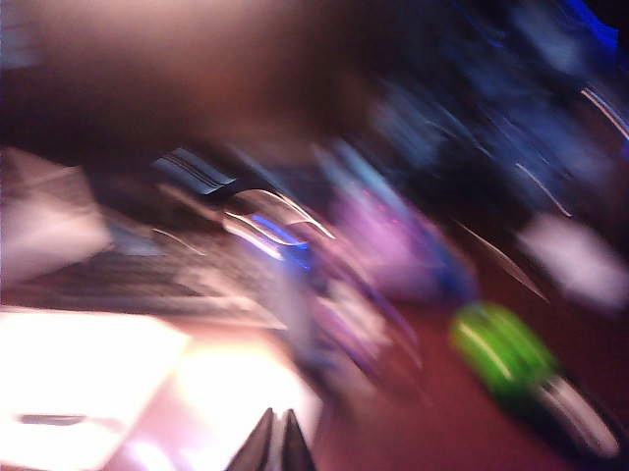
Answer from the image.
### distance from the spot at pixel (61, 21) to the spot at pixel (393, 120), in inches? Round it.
I get 25 inches.

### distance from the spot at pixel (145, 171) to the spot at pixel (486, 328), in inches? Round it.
I get 29 inches.

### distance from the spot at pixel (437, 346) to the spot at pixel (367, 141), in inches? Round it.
I get 19 inches.

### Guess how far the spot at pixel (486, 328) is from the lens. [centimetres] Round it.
53 centimetres from the camera.

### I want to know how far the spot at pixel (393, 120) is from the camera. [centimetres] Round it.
Estimated at 89 centimetres.

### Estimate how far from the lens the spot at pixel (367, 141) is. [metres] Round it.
0.91 metres.

